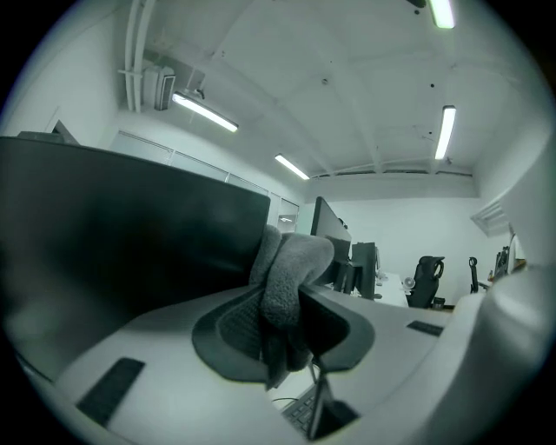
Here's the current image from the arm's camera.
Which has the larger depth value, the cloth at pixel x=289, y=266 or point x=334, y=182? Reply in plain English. point x=334, y=182
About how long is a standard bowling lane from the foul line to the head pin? It is 60 feet, or about 18 metres, long.
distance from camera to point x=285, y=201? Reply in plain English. Looks like 4.00 metres.
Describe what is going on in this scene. A gripper is holding a bunched-up grey cloth above a white desk in an office. A large dark monitor stands on the left, with more screens and a black office chair further back. Long lights hang from the white ceiling.
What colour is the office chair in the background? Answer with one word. Black
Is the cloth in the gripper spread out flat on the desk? No, it's bunched up in the gripper.
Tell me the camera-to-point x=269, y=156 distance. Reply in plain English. I'd estimate 3.46 metres.
